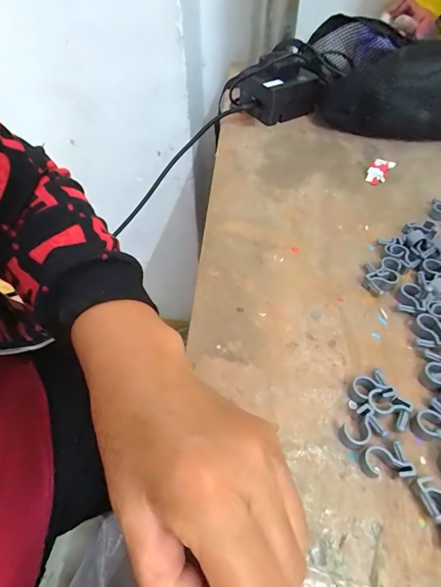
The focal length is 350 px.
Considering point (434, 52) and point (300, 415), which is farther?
point (434, 52)

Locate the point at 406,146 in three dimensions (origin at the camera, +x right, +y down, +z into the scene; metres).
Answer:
(0.227, -0.179, 0.430)

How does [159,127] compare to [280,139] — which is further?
[159,127]

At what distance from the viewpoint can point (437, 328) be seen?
24.4 cm

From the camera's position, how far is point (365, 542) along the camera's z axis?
175 millimetres

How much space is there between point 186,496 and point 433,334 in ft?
0.663

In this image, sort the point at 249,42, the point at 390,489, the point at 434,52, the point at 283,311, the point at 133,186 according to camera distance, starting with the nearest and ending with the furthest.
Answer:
the point at 390,489
the point at 283,311
the point at 434,52
the point at 249,42
the point at 133,186

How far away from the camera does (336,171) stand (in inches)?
15.21

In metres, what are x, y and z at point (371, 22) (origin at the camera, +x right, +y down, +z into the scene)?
(0.195, -0.352, 0.458)

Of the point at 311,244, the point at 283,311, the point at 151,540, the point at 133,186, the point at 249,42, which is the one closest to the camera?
the point at 151,540

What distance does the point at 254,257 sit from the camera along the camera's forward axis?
0.305 m

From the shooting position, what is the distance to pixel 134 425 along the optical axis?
0.147m

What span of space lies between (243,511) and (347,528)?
9.1cm

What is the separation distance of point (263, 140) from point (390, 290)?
0.254m

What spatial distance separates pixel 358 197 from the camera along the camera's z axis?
35.7 centimetres

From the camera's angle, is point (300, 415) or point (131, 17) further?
point (131, 17)

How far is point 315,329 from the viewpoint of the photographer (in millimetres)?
253

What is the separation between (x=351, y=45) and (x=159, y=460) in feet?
1.926

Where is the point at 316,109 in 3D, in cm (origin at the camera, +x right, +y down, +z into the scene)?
(12.9, -24.7, 47.2)

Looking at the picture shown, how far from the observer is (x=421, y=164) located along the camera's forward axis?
1.312 ft

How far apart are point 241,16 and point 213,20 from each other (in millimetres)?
63

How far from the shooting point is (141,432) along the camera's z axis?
144 millimetres

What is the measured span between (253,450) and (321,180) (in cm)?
31.2
